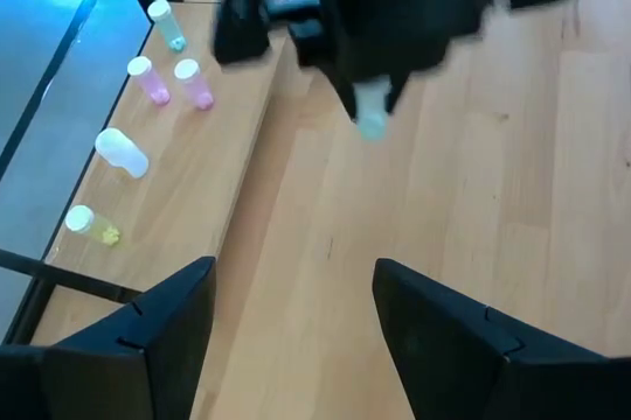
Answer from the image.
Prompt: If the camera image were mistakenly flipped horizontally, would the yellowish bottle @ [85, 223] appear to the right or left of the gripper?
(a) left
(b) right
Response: (b) right

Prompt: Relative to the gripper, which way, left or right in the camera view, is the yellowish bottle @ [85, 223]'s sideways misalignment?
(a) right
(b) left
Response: (b) left

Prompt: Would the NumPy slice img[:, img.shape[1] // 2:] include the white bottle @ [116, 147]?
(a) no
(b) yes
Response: (a) no

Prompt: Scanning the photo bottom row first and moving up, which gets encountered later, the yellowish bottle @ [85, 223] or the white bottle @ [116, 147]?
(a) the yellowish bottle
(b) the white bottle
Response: (b) the white bottle

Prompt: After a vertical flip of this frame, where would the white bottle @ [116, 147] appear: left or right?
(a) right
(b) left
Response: (b) left

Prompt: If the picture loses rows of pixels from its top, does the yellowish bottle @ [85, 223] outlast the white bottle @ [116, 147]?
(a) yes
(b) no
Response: (a) yes

